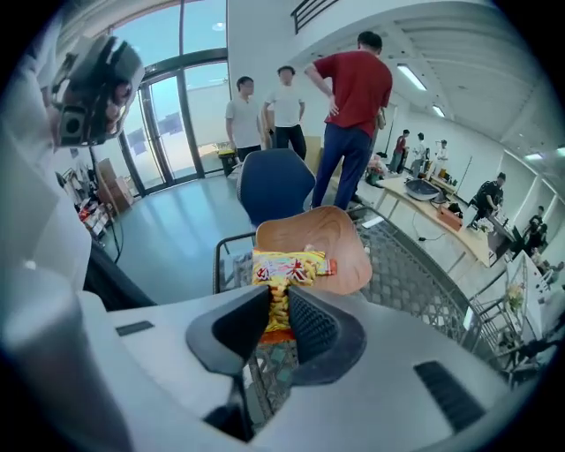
### What's the z-distance of the bowl at (340, 238) from the camera? Use metres. Just the number.
0.331

### Quick check: how far is the spot at pixel (340, 220) from the bowl at (340, 238)? Use metres. Just the number.
0.050

### Check whether the distance from the camera to the spot at pixel (265, 230) is below 0.4 m.
Yes.

### Straight-line distance, the spot at pixel (403, 252) to the spot at pixel (309, 106)? Use metres. Just the number.
3.646

### how far the spot at pixel (330, 222) from the spot at pixel (265, 230)
Use metres. Just the number.
0.183

### Which of the spot at pixel (309, 106) or the spot at pixel (330, 222) is the shorter distance from the camera?
spot at pixel (330, 222)

### How far is the spot at pixel (340, 220) from where the picture was taken? Use metres. Just the number.
0.340

### Which has the larger depth value, the spot at pixel (374, 281) or the spot at pixel (403, 252)?
spot at pixel (403, 252)

